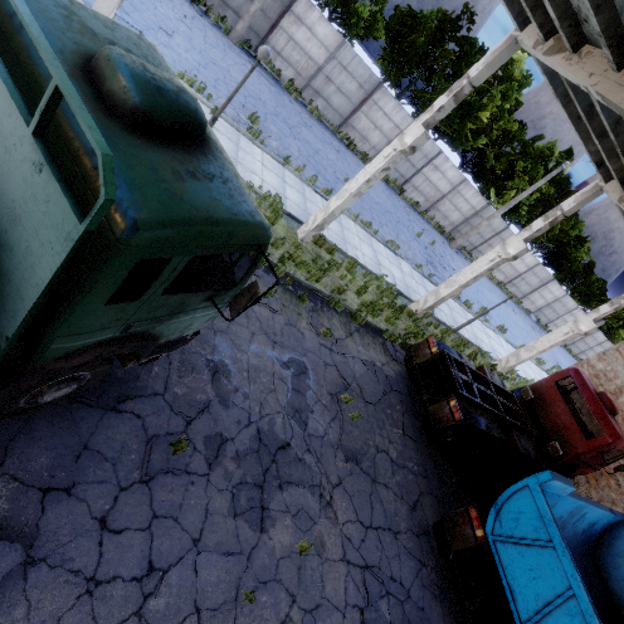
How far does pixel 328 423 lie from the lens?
29.5 feet

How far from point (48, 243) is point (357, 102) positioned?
23.6 meters

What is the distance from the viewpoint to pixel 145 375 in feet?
21.4

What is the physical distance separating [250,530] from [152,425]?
7.18ft

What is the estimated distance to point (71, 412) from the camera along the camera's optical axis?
18.0ft

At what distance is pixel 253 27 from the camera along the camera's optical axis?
19268 mm

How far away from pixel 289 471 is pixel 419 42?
2436cm

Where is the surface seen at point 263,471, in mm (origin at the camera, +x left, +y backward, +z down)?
(809, -7126, 2708)

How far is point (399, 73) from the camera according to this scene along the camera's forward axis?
22.5 meters

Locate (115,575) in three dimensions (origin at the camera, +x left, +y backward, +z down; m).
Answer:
(2.25, -4.94, 3.02)

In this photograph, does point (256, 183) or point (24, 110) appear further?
point (256, 183)

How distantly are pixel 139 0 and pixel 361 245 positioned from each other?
11.9 m

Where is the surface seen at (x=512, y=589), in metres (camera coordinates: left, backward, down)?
(-3.54, -7.18, 4.84)

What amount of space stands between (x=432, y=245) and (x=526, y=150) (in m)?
14.3

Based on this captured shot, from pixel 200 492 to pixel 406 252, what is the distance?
1666 centimetres

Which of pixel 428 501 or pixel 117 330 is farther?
pixel 428 501

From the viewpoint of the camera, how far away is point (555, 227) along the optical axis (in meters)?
32.8

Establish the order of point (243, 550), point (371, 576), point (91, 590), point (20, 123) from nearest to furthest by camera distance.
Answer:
point (20, 123) → point (91, 590) → point (243, 550) → point (371, 576)

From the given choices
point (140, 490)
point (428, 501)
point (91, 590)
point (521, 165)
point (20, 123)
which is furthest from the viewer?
point (521, 165)

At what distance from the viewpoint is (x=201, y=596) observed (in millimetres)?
5446

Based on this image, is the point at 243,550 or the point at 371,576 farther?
the point at 371,576

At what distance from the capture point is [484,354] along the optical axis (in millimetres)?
19380

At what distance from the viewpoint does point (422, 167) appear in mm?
25680
